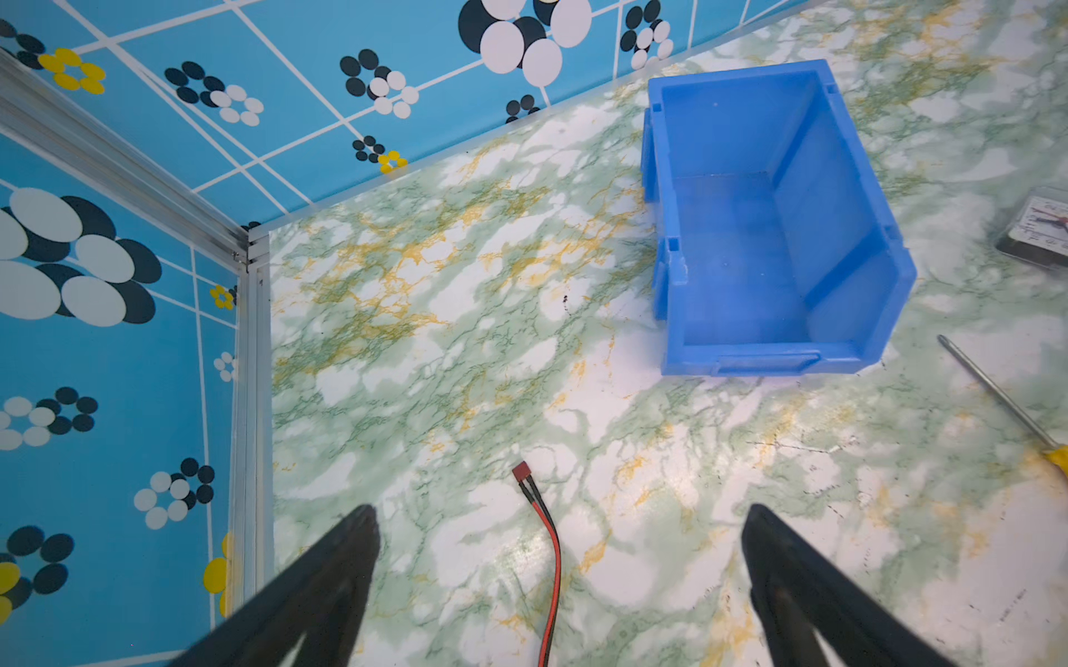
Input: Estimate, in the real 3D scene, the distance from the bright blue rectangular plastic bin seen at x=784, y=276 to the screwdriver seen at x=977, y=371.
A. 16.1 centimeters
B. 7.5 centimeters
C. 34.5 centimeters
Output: A
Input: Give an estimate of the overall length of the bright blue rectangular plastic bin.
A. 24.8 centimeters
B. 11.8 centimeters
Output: A
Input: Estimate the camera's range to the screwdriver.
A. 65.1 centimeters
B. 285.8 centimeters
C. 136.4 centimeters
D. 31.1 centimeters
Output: D
